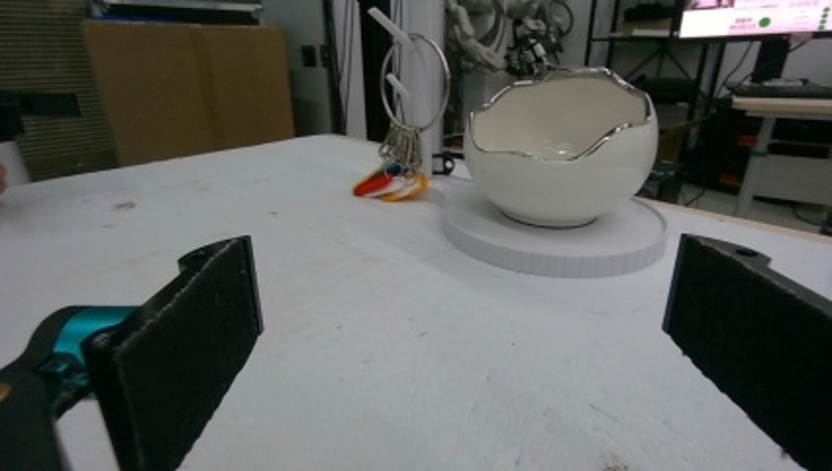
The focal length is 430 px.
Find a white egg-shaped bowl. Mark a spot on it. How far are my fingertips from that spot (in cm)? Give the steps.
Where the fingertips would meet: at (449, 259), depth ~ 11.2 cm
White egg-shaped bowl: at (562, 136), depth ~ 35.4 cm
Ahead = object depth - fingertip depth = 35.4 - 11.2 = 24.2 cm
Right of the fingertips ~ 11.3 cm
Down from the fingertips ~ -8.8 cm
Distance = sqrt(ahead**2 + right**2 + down**2) = sqrt(24.2**2 + 11.3**2 + (-8.8)**2) = 28.1 cm
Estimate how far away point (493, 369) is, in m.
0.191
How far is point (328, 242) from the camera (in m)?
0.323
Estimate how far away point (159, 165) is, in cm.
56.4
